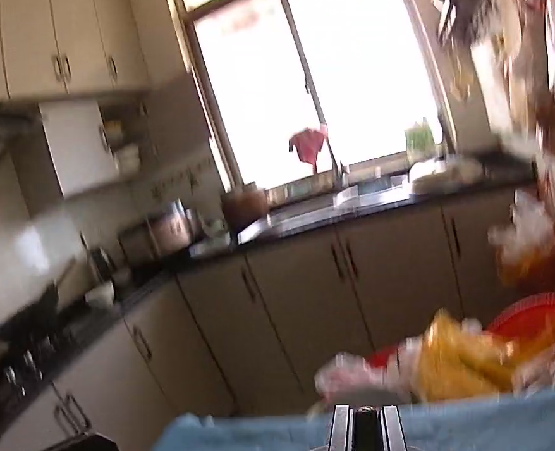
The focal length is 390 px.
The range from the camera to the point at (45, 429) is 0.87 meters.
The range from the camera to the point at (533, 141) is 1.03 meters.
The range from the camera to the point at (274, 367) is 1.62 meters.
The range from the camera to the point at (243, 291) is 1.55 meters.
